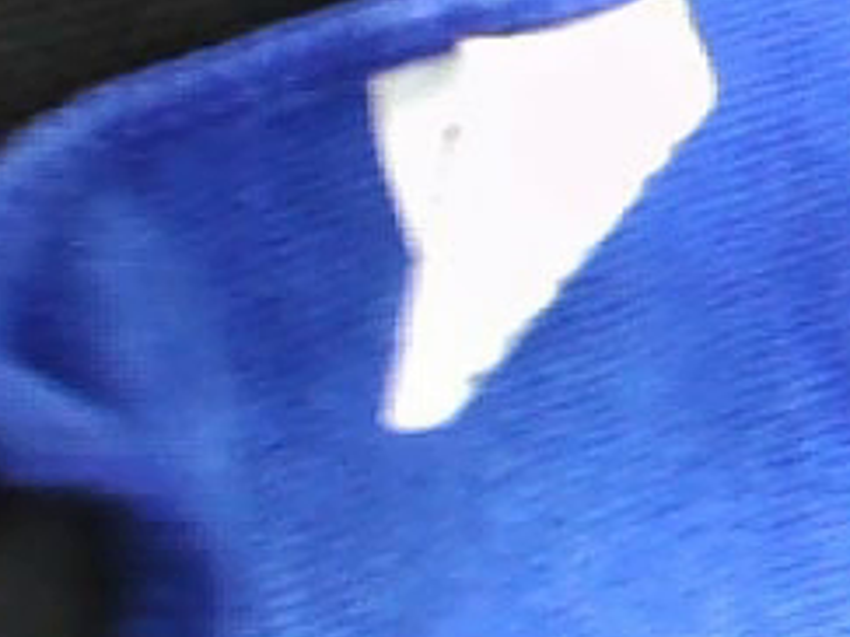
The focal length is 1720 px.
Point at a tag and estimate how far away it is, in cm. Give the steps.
Pixel: (522, 141)
Opposite edges: (375, 78), (590, 257)
Size in the image = √((590 − 375)² + (257 − 78)²) = 280 px
Real size ≈ 2.1 cm
Distance = focal length × real size ÷ size in the image = 1720 × 2.1 ÷ 280 = 12.9 cm
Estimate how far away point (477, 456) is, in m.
0.128
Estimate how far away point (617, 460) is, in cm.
13.3
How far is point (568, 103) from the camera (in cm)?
12.7
